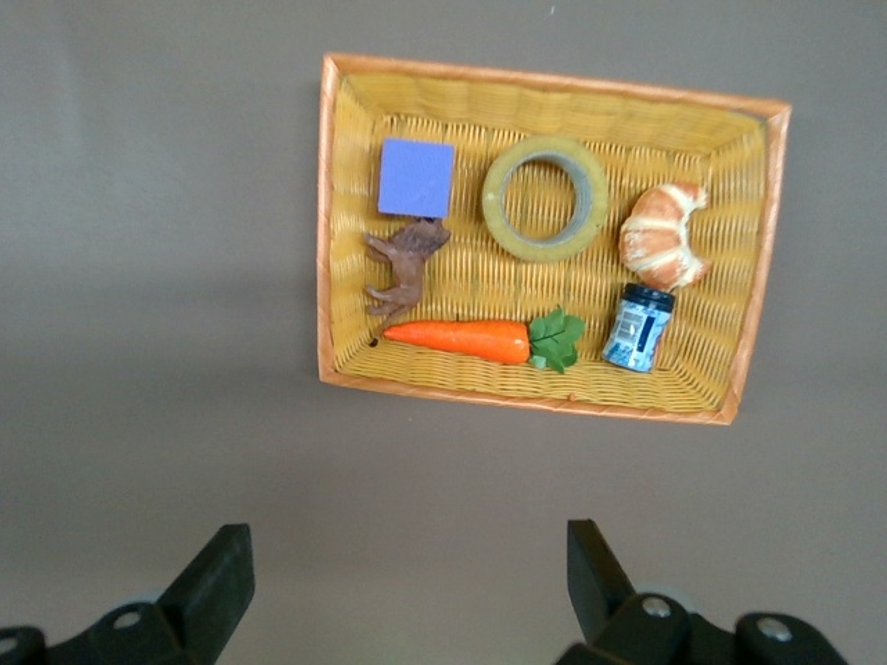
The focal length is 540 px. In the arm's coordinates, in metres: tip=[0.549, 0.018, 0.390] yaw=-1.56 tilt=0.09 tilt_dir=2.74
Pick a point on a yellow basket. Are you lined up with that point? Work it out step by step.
Yellow basket: at (652, 135)
Spot straight below the gripper: (445, 320)
Offset right in the picture ≈ 0.190 m
Offset up in the picture ≈ 0.171 m
Picture right, in the arm's axes = (cos(yaw), sin(yaw)) = (cos(-1.56), sin(-1.56)) = (0.011, -1.000)
Picture up, in the arm's axes = (-sin(yaw), cos(yaw)) = (1.000, 0.011)
Move = offset right * picture right + offset up * picture up = 0.190 * (0.011, -1.000) + 0.171 * (1.000, 0.011) = (0.173, -0.188) m
Goal = tip + move = (0.549, 0.018) + (0.173, -0.188) = (0.722, -0.170) m
Length of the move = sqrt(0.173^2 + (-0.188)^2) = 0.255 m
Lined up (within 0.02 m)? 0.255 >= 0.02, so no
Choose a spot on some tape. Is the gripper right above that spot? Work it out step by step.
Tape: at (561, 151)
Spot straight below the gripper: (445, 320)
Offset right in the picture ≈ 0.104 m
Offset up in the picture ≈ 0.154 m
Picture right, in the arm's axes = (cos(yaw), sin(yaw)) = (cos(-1.56), sin(-1.56)) = (0.011, -1.000)
Picture up, in the arm's axes = (-sin(yaw), cos(yaw)) = (1.000, 0.011)
Move = offset right * picture right + offset up * picture up = 0.104 * (0.011, -1.000) + 0.154 * (1.000, 0.011) = (0.155, -0.102) m
Goal = tip + move = (0.549, 0.018) + (0.155, -0.102) = (0.704, -0.084) m
Length of the move = sqrt(0.155^2 + (-0.102)^2) = 0.186 m
Lined up (within 0.02 m)? 0.186 >= 0.02, so no
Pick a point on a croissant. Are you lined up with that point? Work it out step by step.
Croissant: at (654, 248)
Spot straight below the gripper: (445, 320)
Offset right in the picture ≈ 0.190 m
Offset up in the picture ≈ 0.070 m
Picture right, in the arm's axes = (cos(yaw), sin(yaw)) = (cos(-1.56), sin(-1.56)) = (0.011, -1.000)
Picture up, in the arm's axes = (-sin(yaw), cos(yaw)) = (1.000, 0.011)
Move = offset right * picture right + offset up * picture up = 0.190 * (0.011, -1.000) + 0.070 * (1.000, 0.011) = (0.072, -0.189) m
Goal = tip + move = (0.549, 0.018) + (0.072, -0.189) = (0.621, -0.171) m
Length of the move = sqrt(0.072^2 + (-0.189)^2) = 0.202 m
Lined up (within 0.02 m)? 0.202 >= 0.02, so no
